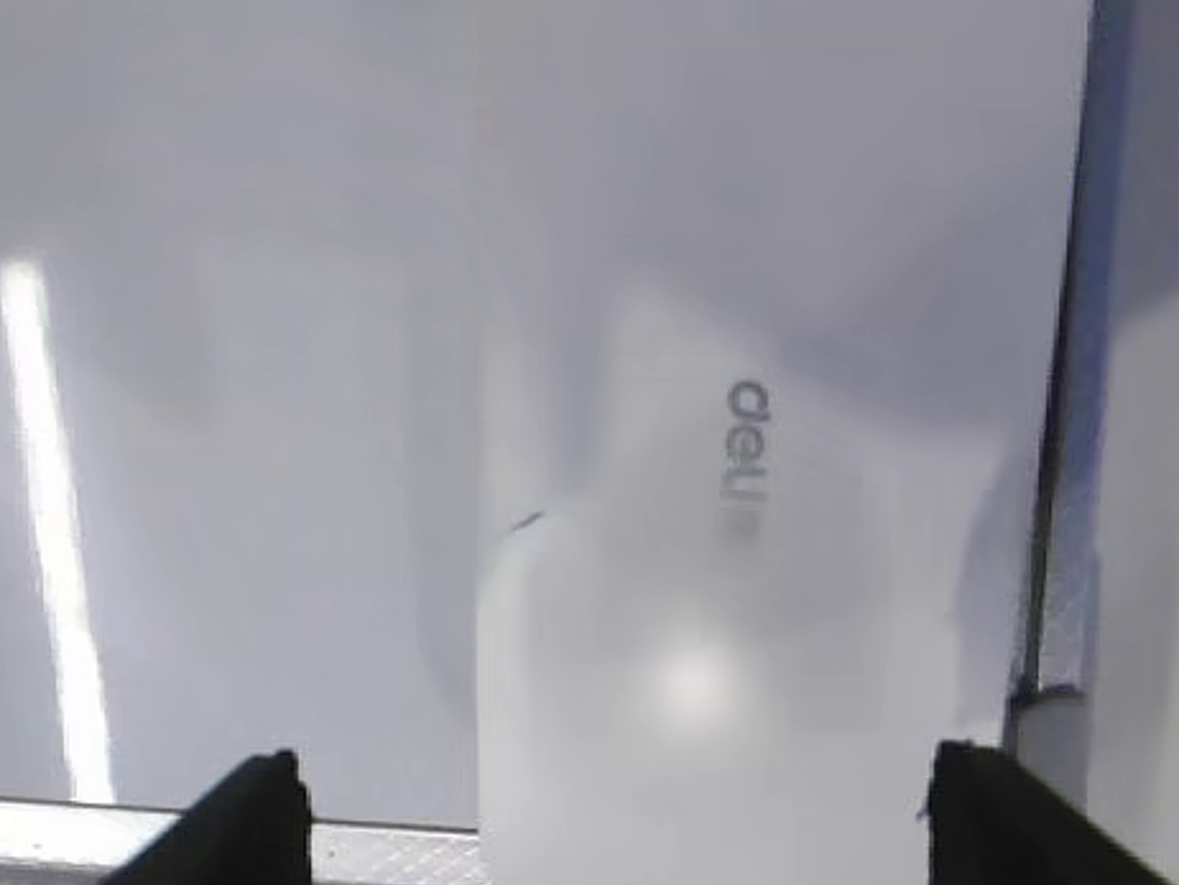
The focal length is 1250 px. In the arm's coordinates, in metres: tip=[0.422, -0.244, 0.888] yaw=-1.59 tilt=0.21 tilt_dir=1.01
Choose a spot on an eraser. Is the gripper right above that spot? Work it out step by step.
Eraser: at (731, 661)
Spot straight below the gripper: (651, 700)
Offset right in the image ≈ 0.009 m
Offset up in the image ≈ 0.006 m
Image right, in the arm's axes = (cos(yaw), sin(yaw)) = (cos(-1.59), sin(-1.59)) = (-0.019, -1.000)
Image up, in the arm's axes = (-sin(yaw), cos(yaw)) = (1.000, -0.019)
Move = offset right · image right + offset up · image up = 0.009 · (-0.019, -1.000) + 0.006 · (1.000, -0.019) = (0.006, -0.009) m
Goal = tip + move = (0.422, -0.244) + (0.006, -0.009) = (0.428, -0.253) m
Length of the move = √(0.006² + (-0.009)²) = 0.011 m
Lined up (within 0.02 m)? 0.011 < 0.02, so yes
